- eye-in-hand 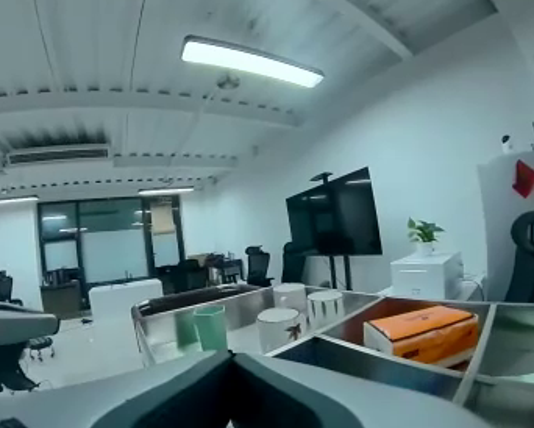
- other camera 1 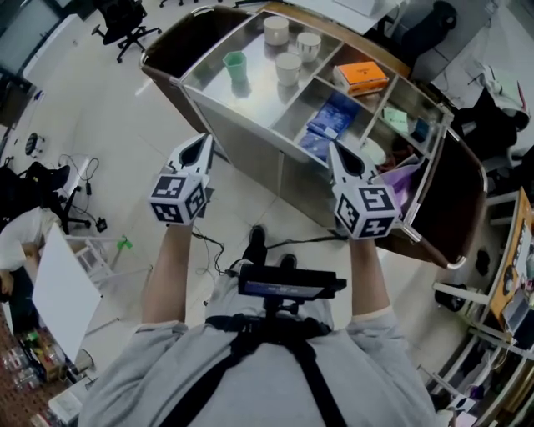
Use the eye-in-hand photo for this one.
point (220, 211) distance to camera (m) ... 4.86
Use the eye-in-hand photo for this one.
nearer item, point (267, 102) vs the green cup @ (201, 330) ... green cup @ (201, 330)
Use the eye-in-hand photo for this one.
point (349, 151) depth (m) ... 2.49
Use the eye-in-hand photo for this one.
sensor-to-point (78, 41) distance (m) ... 1.25
